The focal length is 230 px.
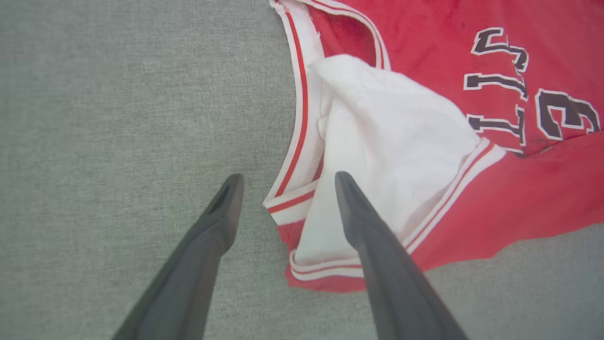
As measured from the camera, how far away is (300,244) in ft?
0.418

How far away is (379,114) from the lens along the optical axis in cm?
12.6

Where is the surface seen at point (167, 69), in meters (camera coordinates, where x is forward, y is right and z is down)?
(0.153, -0.088, -0.061)

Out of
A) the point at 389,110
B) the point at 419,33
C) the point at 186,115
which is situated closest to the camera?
the point at 389,110

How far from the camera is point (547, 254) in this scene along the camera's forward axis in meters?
0.184

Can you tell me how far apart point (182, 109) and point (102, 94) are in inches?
2.03

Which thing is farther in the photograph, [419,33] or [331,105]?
[419,33]

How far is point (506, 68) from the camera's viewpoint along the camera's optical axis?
0.182m

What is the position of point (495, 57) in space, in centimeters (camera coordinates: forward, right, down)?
(18.3, 15.9, -8.4)

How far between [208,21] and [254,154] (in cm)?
10.2

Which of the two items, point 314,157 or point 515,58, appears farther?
point 515,58

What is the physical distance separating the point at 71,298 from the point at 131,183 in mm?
75

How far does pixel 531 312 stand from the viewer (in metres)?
0.181

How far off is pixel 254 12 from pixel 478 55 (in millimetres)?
180

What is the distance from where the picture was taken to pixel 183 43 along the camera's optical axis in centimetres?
15.7

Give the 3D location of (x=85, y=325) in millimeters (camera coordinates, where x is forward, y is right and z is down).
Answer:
(128, -126, 97)

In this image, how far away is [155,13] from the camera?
0.159 m

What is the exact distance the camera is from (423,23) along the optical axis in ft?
0.579

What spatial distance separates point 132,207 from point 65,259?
1.92 inches

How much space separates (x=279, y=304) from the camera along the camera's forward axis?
14.4cm

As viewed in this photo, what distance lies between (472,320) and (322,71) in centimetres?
21.3

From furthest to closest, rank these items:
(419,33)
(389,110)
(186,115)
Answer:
(419,33) > (186,115) > (389,110)
